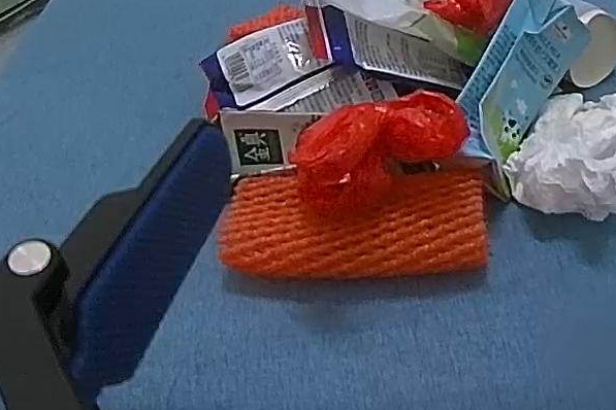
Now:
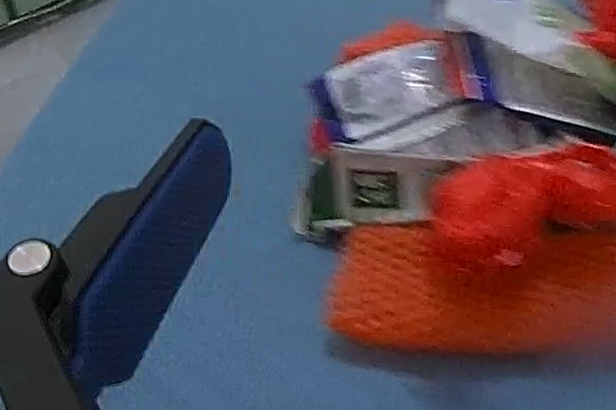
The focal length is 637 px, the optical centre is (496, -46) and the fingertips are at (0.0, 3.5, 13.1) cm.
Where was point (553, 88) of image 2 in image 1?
[409, 51]
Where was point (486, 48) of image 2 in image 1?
[346, 20]
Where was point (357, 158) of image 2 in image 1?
[241, 119]
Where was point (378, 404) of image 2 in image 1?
[264, 328]
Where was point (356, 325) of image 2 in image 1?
[242, 258]
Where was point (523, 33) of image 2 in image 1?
[374, 4]
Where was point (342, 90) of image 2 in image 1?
[228, 65]
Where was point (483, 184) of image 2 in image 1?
[331, 130]
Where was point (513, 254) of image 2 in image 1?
[360, 189]
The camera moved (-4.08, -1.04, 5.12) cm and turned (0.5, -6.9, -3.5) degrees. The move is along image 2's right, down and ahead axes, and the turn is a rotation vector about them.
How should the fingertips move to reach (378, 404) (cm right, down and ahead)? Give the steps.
Same point in image 1: (264, 328)
Lens distortion: too large to triangulate
Estimated depth ≈ 20.7 cm
Right of the camera ≈ -4.8 cm
Down from the camera ≈ 18.3 cm
From the fingertips = (right, down, depth) − fingertips = (-4.8, 18.3, 20.7) − (0.0, 3.5, 13.1) = (-4.8, 14.8, 7.6) cm
Would closing now pinch that exact spot? no
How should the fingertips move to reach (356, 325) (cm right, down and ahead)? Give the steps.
Same point in image 1: (242, 258)
Lens distortion: too large to triangulate
Estimated depth ≈ 22.2 cm
Right of the camera ≈ -5.7 cm
Down from the camera ≈ 15.1 cm
From the fingertips = (right, down, depth) − fingertips = (-5.7, 15.1, 22.2) − (0.0, 3.5, 13.1) = (-5.7, 11.6, 9.1) cm
Would closing now pinch that exact spot? no
